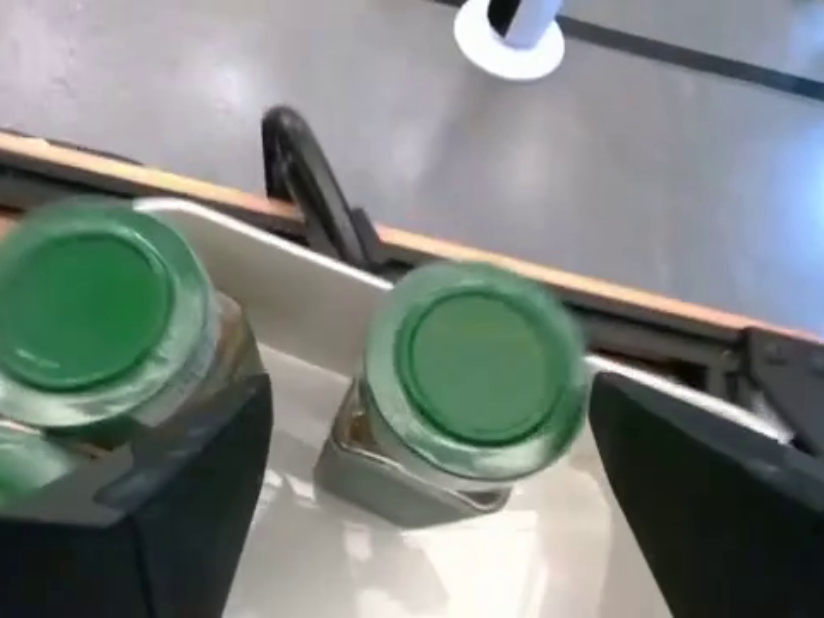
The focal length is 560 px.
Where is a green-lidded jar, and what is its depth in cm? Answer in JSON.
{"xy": [102, 335], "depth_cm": 10.0}
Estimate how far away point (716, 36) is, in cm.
164.7
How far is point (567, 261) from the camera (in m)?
1.248
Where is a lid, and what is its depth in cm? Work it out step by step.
Position in the image: (476, 349)
Edge pixels: (366, 371), (584, 371)
Size in pixels = 584 − 366 = 218 px
Physical size ≈ 4.2 cm
Depth = focal length × physical size ÷ size in pixels = 560 × 4.2 ÷ 218 = 10.8 cm
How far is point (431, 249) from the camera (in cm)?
22.4
